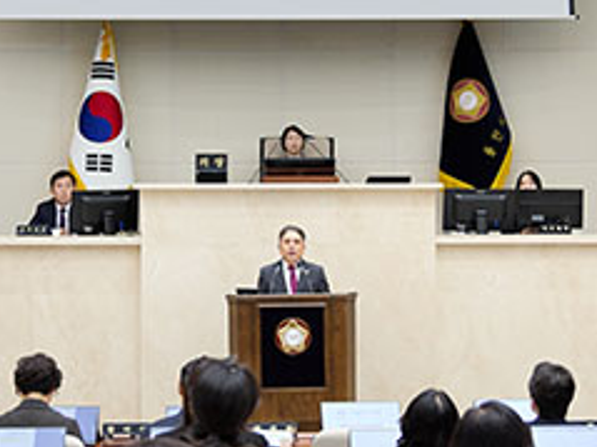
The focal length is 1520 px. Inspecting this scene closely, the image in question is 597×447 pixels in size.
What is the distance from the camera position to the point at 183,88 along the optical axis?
455 inches

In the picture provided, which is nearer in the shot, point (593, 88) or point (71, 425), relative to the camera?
point (71, 425)

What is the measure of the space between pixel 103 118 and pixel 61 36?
753mm

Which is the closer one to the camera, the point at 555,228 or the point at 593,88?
the point at 555,228

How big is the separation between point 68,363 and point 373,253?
1915mm

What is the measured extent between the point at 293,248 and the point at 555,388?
3.15m

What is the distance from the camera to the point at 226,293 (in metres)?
8.95

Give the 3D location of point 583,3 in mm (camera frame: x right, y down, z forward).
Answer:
(2185, -1686, 11636)

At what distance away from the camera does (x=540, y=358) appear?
29.7 ft

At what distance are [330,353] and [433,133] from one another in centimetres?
374

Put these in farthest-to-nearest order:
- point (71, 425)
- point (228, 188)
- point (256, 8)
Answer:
1. point (256, 8)
2. point (228, 188)
3. point (71, 425)

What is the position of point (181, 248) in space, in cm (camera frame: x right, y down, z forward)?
(-69, 15, 894)

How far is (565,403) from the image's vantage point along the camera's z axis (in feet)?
18.3

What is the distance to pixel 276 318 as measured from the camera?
828 cm

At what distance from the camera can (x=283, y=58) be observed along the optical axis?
11.6m

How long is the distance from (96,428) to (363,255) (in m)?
2.61

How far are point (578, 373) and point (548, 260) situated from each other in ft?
2.23

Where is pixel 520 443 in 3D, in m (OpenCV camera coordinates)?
(0.51, 0.50, 3.53)

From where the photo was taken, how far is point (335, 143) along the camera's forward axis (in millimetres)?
11619

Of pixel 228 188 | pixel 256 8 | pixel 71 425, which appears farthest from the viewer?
pixel 256 8

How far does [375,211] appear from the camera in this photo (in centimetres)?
899

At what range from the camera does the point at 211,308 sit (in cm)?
894
